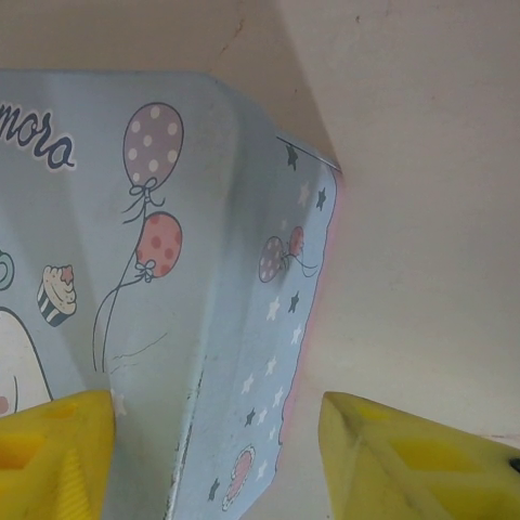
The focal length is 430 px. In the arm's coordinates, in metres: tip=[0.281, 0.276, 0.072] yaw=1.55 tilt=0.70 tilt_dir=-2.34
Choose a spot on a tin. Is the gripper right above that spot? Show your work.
Tin: at (172, 163)
Spot straight below the gripper: (218, 412)
Gap right in the image ≈ 0.000 m
Gap up in the image ≈ 0.052 m
Image right, in the arm's axes = (cos(yaw), sin(yaw)) = (cos(1.55), sin(1.55)) = (0.021, 1.000)
Image up, in the arm's axes = (-sin(yaw), cos(yaw)) = (-1.000, 0.021)
Move = gap right × image right + gap up × image up = 0.000 × (0.021, 1.000) + 0.052 × (-1.000, 0.021) = (-0.052, 0.001) m
Goal = tip + move = (0.281, 0.276) + (-0.052, 0.001) = (0.229, 0.277) m
Length of the move = √((-0.052)² + 0.001²) = 0.052 m
Lined up (within 0.02 m)? 0.052 ≥ 0.02, so no
